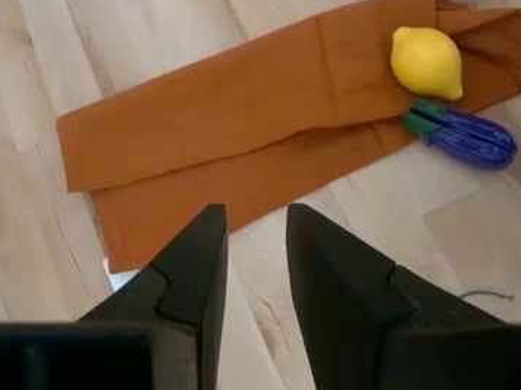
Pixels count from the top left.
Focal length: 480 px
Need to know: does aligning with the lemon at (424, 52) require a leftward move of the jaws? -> No
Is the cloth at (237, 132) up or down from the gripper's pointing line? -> Down
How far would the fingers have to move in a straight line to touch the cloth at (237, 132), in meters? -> 0.270 meters
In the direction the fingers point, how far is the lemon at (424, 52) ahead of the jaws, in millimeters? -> 235 millimeters
